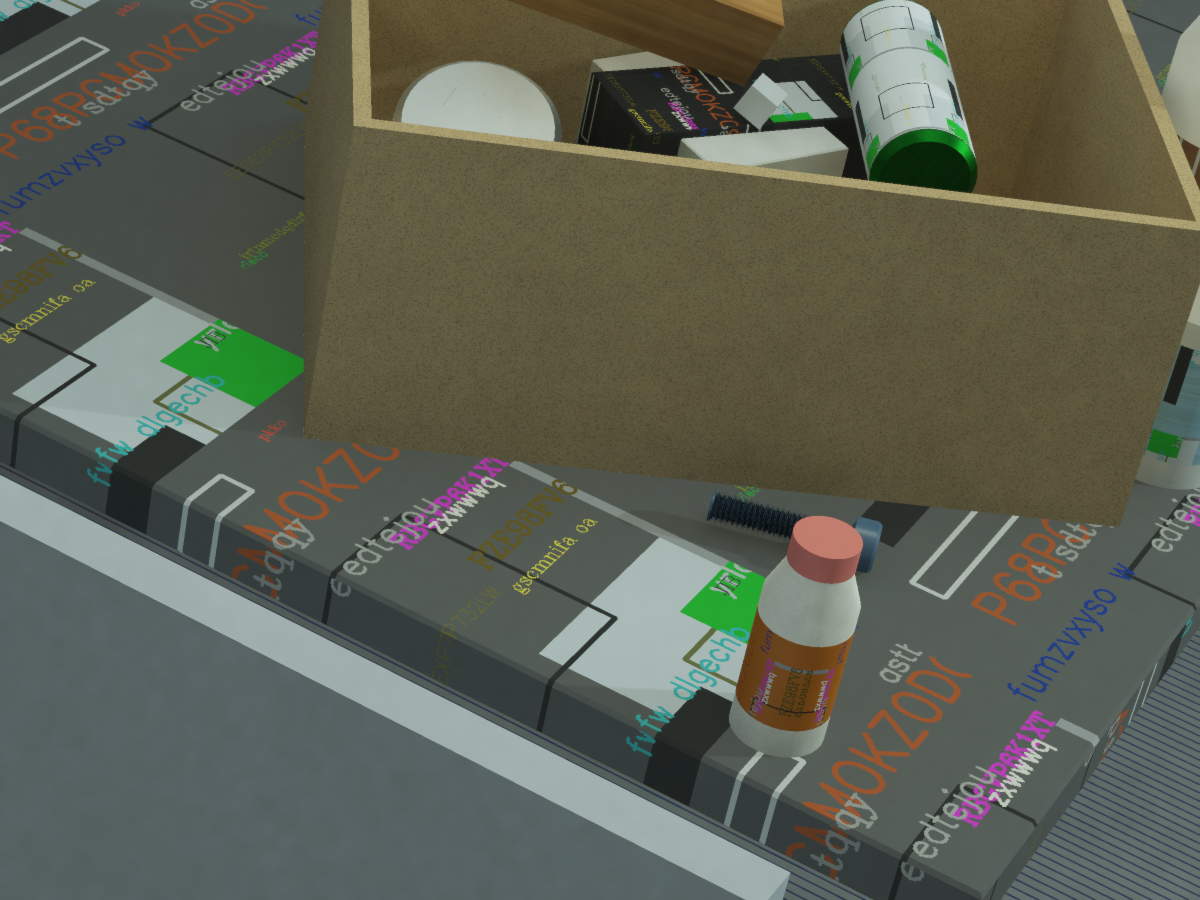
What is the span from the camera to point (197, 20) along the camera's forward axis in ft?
6.290

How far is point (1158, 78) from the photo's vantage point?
2076mm

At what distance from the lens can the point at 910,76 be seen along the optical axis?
1.683 m

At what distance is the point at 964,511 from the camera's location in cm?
165.5

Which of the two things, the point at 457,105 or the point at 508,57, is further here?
the point at 508,57

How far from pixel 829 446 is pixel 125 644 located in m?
0.597

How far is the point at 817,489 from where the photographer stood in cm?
164.2

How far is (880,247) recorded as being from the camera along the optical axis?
156.5 cm

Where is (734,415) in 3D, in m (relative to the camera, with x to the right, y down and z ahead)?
(0.063, -0.016, 1.614)

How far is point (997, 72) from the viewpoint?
1.852 m

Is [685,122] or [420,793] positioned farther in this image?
[685,122]

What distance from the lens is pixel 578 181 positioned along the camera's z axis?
5.033ft

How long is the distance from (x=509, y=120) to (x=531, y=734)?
0.870m

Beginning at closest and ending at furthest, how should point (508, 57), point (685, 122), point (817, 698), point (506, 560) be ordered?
point (817, 698), point (506, 560), point (685, 122), point (508, 57)

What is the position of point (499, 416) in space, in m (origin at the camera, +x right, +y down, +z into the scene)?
(-0.047, -0.016, 1.605)

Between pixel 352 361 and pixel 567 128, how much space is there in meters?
0.318

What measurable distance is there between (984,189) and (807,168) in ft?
0.679

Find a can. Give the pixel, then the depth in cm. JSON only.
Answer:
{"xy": [906, 98], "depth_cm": 166.8}
